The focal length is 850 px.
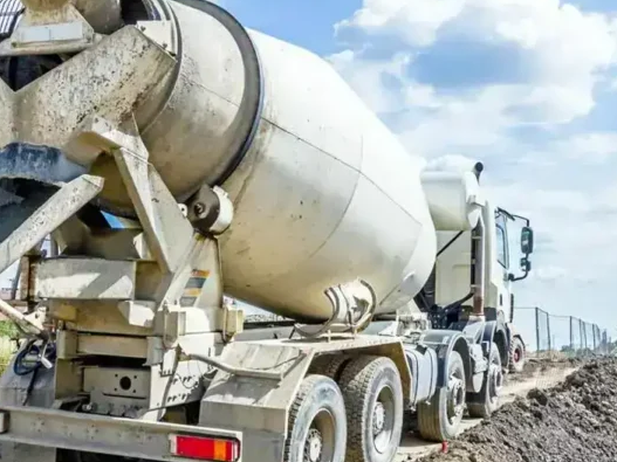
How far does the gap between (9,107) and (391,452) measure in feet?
13.7

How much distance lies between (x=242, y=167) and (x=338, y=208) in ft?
3.52

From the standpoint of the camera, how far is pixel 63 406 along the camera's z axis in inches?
237

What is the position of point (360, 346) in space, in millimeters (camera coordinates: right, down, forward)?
(414, 926, 6765)

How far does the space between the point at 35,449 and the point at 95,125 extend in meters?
2.51

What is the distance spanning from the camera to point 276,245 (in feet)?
20.8

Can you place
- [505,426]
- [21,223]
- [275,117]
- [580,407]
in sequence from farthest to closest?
[580,407], [505,426], [275,117], [21,223]

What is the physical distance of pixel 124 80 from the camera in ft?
16.6

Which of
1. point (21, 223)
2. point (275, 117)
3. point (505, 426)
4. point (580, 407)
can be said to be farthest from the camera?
point (580, 407)

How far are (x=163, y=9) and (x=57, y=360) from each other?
2460 mm

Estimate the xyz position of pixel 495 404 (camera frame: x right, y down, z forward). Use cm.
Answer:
(264, 245, 1181)

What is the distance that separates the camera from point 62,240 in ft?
18.8

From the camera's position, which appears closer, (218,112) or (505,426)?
(218,112)

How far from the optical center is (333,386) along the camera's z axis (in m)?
6.12

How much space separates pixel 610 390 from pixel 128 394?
24.7ft

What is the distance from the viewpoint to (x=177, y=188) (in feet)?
18.9

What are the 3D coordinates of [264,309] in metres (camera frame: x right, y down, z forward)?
(-0.37, 0.67, 7.30)

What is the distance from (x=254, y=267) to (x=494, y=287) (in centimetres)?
613

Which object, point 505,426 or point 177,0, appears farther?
point 505,426

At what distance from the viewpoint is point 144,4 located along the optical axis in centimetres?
539

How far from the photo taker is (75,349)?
5.94 meters

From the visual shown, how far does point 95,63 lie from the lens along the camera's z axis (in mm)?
5040

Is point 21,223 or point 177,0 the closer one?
point 21,223
